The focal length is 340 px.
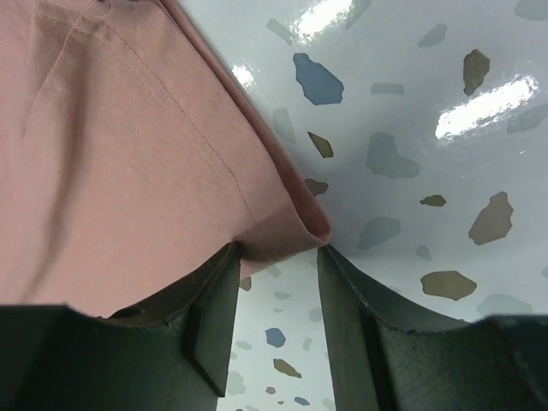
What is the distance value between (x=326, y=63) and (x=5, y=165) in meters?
0.172

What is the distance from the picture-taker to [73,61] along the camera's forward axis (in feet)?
0.408

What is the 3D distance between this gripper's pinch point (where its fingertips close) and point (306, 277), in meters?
0.023

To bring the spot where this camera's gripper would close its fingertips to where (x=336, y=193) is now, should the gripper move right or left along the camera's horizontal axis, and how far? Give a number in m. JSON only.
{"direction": "right", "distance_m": 0.024}

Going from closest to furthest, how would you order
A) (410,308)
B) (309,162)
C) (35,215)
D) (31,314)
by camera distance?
(31,314) < (410,308) < (309,162) < (35,215)

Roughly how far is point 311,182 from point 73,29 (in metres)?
0.103

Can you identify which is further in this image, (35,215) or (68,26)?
(35,215)

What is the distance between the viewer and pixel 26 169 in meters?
0.162

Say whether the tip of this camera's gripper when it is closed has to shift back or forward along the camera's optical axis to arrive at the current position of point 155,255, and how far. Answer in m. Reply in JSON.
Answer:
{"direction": "forward", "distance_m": 0.026}

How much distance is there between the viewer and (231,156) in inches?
5.32

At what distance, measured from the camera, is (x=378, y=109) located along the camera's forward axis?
0.116 metres

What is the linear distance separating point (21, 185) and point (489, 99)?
212 millimetres

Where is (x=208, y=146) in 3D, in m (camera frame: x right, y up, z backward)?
(-0.029, 0.026, -0.135)

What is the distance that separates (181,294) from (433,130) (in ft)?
0.316

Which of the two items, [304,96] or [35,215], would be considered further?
[35,215]

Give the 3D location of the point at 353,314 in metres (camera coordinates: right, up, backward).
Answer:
(0.017, -0.024, -0.078)

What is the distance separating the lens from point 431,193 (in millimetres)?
126

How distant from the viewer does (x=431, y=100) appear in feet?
0.362

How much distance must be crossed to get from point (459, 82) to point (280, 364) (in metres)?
0.172

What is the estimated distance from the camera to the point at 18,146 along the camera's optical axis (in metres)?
0.156

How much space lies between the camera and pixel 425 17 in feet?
0.329

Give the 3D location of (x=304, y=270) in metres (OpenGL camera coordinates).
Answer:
(0.011, -0.028, -0.160)

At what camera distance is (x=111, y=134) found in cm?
14.5

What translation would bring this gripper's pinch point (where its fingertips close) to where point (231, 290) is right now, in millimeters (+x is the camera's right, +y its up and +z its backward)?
(-16, -11, 28)

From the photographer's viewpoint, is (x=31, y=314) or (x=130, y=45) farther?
(x=130, y=45)

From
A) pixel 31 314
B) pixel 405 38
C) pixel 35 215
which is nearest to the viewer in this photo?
pixel 31 314

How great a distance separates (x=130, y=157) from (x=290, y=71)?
80 mm
